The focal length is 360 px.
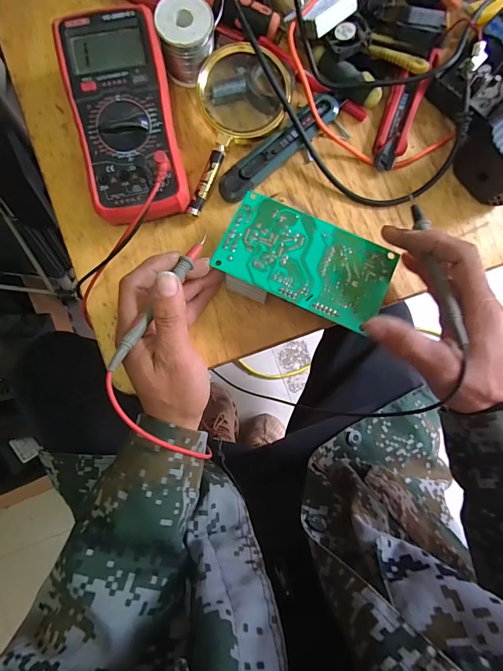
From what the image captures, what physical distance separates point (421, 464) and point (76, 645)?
1.340 feet

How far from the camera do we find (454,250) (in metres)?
0.268

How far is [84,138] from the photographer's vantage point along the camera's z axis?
323 millimetres

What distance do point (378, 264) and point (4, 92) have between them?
41.6 centimetres

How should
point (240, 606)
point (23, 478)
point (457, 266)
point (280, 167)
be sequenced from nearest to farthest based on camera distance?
1. point (240, 606)
2. point (457, 266)
3. point (280, 167)
4. point (23, 478)

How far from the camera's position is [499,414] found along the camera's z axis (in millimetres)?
273

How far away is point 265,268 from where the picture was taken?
1.040 ft

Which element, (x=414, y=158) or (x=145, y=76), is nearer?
(x=145, y=76)

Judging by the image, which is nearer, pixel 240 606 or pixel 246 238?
pixel 240 606

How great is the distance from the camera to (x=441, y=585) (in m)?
0.240

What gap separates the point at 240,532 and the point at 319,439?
162 mm

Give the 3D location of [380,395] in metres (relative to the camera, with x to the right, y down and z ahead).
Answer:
(0.176, 0.082, 0.492)

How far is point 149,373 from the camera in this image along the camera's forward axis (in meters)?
0.267

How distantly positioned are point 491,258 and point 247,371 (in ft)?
1.964

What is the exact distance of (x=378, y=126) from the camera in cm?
37.9

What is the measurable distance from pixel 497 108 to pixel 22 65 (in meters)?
0.481

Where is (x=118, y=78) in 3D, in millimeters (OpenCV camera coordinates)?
(-119, -230, 323)

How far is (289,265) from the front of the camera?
31.9 centimetres

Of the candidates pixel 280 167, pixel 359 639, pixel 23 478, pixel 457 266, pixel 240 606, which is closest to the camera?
pixel 359 639

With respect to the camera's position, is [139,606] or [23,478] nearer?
[139,606]

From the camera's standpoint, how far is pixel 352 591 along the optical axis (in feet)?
0.766

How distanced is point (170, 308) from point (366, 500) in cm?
26.5

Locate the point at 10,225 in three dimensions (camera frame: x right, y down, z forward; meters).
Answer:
(-0.338, -0.154, 0.506)
